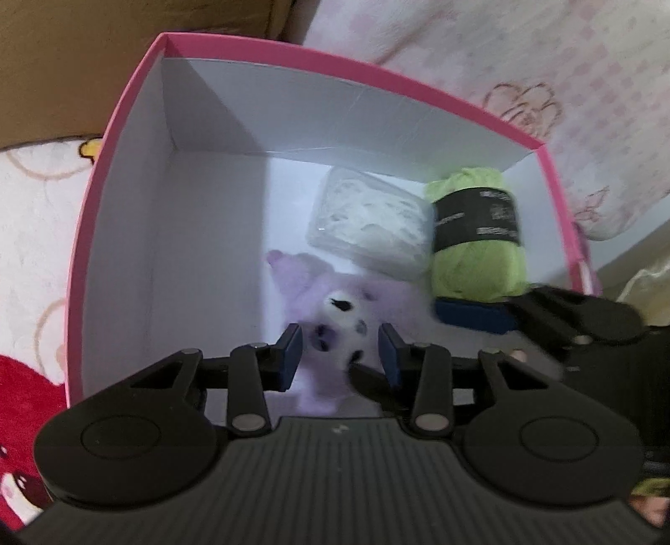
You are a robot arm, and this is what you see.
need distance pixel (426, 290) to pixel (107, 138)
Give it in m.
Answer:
roughly 0.230 m
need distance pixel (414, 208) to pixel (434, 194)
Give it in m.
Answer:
roughly 0.032 m
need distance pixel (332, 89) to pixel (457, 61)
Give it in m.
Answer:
roughly 0.101 m
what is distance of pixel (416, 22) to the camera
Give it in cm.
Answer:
roughly 15.3 cm
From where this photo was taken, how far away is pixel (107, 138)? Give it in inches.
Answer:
roughly 3.6 in
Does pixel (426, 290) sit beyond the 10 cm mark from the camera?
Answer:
yes
